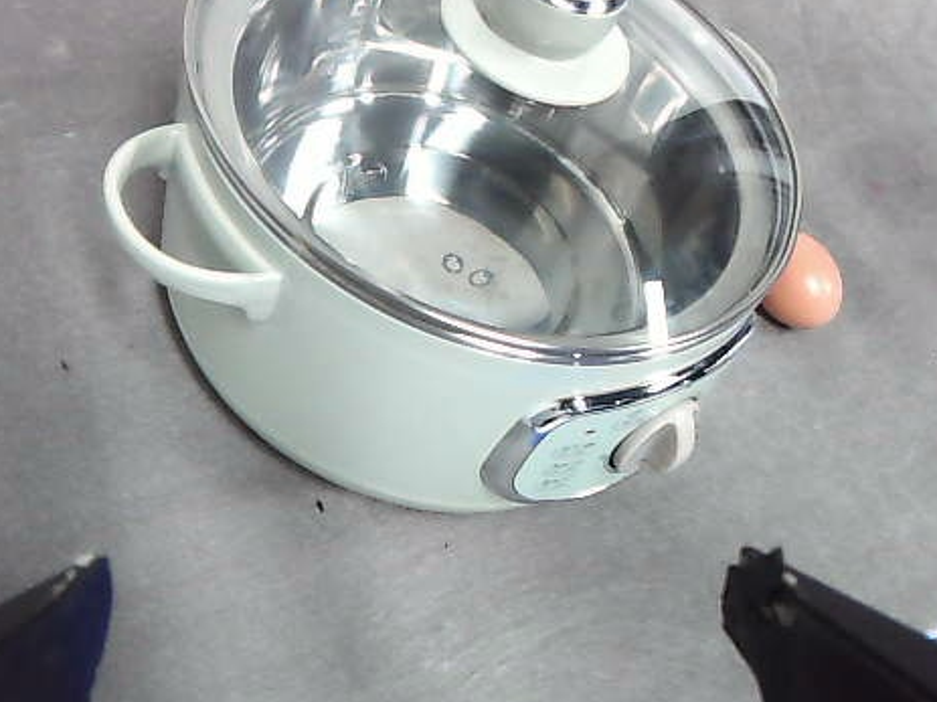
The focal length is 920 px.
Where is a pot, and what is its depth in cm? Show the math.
Pixel: (371, 359)
Edges: (184, 44), (722, 367)
Size in pixels = √((722 − 184)² + (367 − 44)²) = 628 px
Actual size ≈ 21.5 cm
Depth = focal length × actual size ÷ size in pixels = 920 × 21.5 ÷ 628 = 31.5 cm
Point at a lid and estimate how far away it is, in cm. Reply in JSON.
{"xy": [500, 136], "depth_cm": 45.3}
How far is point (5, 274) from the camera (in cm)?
40.7
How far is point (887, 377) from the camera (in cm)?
52.4
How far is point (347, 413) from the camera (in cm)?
32.6
